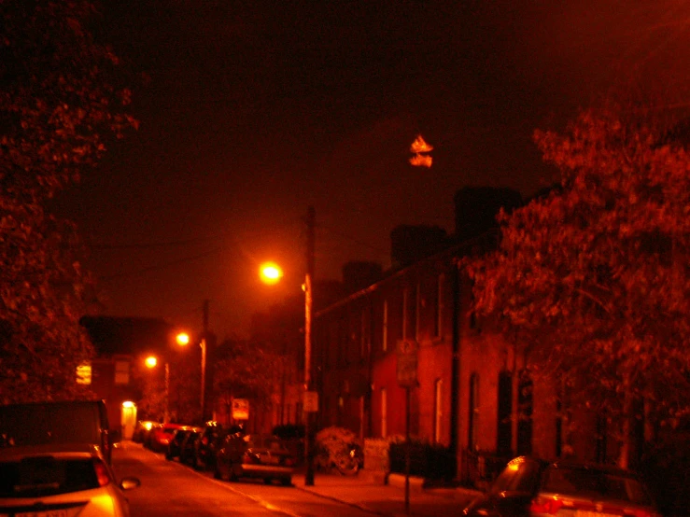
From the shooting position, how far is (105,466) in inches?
367

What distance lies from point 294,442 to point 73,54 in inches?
1114

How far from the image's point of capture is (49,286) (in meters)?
12.5

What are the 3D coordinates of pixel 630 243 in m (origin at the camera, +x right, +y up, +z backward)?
(4.15, 0.22, -15.02)

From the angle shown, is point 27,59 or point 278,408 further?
point 278,408

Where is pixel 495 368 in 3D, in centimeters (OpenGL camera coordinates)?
(382, -279, -2625)

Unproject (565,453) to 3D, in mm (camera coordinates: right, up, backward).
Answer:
(3731, -3296, -17500)

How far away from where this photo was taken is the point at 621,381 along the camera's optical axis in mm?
14992

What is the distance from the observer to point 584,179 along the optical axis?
15.5 meters

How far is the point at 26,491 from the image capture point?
8.72 m

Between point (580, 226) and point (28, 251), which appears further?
point (580, 226)

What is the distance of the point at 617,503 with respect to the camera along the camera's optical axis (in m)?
11.5

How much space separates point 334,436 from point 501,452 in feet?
32.3

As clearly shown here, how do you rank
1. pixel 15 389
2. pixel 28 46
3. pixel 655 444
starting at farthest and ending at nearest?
1. pixel 655 444
2. pixel 15 389
3. pixel 28 46

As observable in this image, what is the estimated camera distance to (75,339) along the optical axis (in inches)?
570

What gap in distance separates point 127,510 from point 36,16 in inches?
205

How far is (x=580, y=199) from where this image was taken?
15.5 meters

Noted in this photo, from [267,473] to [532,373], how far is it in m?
14.2

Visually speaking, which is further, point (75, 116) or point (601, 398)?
point (601, 398)

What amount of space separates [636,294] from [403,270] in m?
19.9

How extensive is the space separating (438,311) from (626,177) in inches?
650

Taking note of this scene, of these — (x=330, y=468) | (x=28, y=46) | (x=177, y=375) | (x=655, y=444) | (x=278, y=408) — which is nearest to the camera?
(x=28, y=46)

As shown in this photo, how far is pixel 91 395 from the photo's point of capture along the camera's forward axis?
23078 mm
